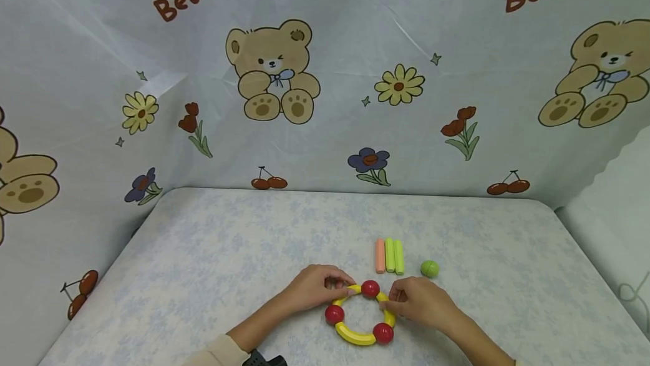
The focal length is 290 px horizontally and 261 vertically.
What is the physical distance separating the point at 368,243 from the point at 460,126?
344 mm

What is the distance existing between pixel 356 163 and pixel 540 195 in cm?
47.4

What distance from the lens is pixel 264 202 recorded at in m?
0.763

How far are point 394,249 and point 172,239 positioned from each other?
50.2 cm

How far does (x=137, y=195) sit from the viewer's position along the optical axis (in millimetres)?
660

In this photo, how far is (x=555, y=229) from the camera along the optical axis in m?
0.665

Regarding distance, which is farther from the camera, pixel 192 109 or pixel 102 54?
pixel 192 109

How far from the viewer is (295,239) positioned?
2.185 ft

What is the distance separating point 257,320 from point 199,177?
477 millimetres

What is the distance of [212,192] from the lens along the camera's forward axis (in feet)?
2.623

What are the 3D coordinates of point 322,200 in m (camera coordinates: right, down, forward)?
(-0.005, 0.050, 0.760)

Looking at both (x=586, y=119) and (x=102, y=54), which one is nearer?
(x=102, y=54)

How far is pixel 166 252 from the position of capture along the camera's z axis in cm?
64.8

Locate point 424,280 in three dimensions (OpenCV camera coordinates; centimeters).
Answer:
(16.5, 18.1, 48.2)

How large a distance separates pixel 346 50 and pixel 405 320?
0.547 meters

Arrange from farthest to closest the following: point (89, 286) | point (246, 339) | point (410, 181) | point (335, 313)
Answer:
1. point (410, 181)
2. point (89, 286)
3. point (335, 313)
4. point (246, 339)

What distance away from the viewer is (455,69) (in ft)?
1.744

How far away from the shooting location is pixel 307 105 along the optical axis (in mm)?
626

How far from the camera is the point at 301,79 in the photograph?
0.596 metres

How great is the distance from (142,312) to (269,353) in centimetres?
25.5

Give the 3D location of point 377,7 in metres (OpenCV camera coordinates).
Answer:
(0.086, -0.316, 0.486)

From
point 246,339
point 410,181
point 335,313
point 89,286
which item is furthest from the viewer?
point 410,181
